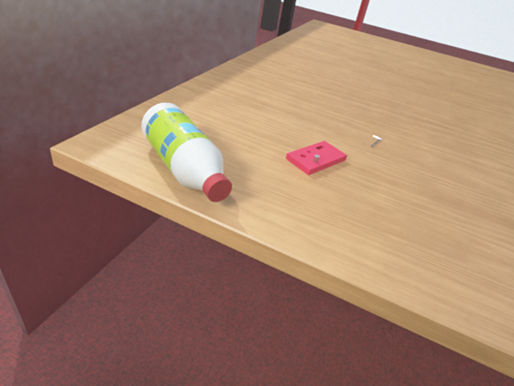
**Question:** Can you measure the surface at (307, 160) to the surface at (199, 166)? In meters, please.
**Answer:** 0.177 meters

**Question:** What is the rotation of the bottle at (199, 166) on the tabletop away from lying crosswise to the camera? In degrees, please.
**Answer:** 56°

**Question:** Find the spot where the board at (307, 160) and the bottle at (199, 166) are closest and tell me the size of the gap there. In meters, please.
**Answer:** 0.116 meters

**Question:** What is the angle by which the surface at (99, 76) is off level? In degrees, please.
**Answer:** 90°

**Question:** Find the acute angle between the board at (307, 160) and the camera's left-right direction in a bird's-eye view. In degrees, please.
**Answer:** 40°

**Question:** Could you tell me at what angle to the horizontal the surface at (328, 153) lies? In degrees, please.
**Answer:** 0°

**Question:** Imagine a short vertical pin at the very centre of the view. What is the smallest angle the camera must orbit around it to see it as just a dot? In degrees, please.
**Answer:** 53°

